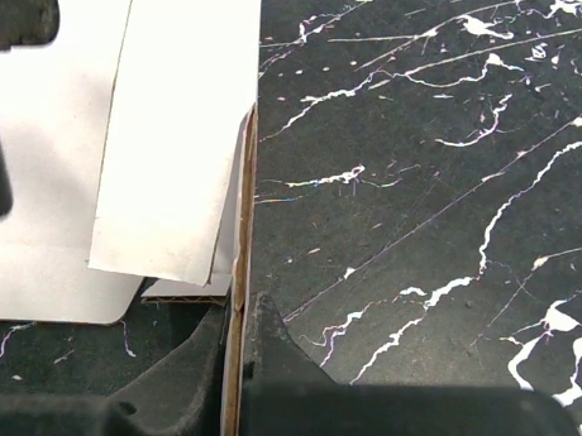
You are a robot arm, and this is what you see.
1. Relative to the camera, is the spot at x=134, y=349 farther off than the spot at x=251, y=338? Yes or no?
yes
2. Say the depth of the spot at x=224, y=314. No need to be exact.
roughly 5 inches
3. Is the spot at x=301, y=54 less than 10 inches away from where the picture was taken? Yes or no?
yes
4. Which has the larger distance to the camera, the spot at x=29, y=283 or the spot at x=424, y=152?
the spot at x=424, y=152
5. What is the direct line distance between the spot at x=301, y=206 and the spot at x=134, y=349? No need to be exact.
roughly 3 inches
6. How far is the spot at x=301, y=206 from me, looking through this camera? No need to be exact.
roughly 7 inches
